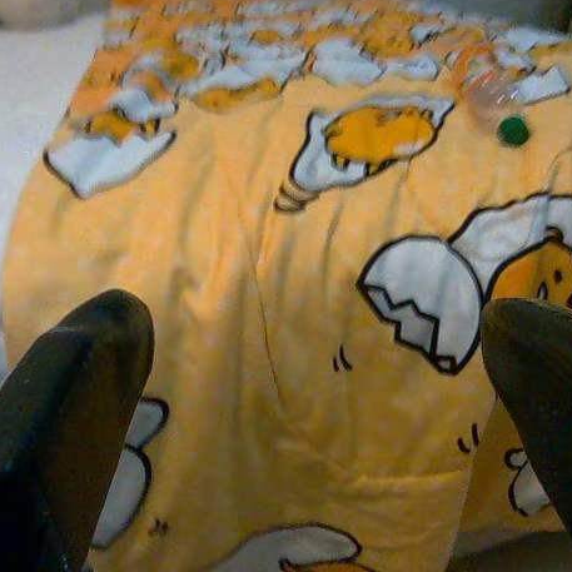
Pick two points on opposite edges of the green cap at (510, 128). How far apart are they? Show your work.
Real size ≈ 3.2 cm
Opposite edges: (502, 120), (523, 142)
Size in pixels = √((523 - 502)² + (142 - 120)²) = 30 px
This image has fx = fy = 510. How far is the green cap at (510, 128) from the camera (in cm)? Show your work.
Depth = focal length · real size / size in pixels = 510 · 3.2 / 30 = 54.4 cm
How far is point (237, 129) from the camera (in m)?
0.53
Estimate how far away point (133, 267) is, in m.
0.39
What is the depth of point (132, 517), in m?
0.41
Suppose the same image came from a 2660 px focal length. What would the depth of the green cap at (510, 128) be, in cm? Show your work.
Depth = focal length · real size / size in pixels = 2660 · 3.2 / 30 = 283.7 cm
